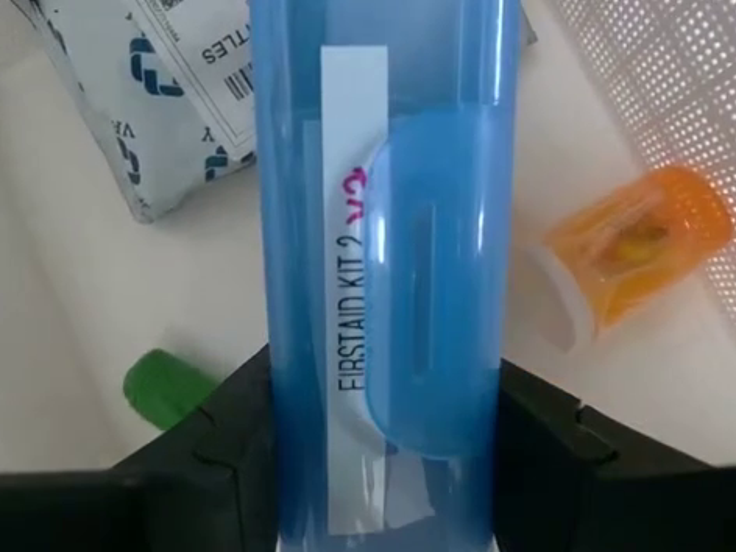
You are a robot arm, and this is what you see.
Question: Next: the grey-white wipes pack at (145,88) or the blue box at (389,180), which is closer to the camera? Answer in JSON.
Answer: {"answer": "blue box"}

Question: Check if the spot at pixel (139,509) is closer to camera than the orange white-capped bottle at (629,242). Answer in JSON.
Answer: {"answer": true}

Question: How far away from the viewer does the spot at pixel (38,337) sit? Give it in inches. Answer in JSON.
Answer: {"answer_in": 8.3}

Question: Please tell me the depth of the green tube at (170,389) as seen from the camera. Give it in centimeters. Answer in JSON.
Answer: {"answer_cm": 19.7}

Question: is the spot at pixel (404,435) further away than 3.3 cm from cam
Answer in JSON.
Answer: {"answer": true}

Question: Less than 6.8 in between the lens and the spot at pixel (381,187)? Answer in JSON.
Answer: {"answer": true}

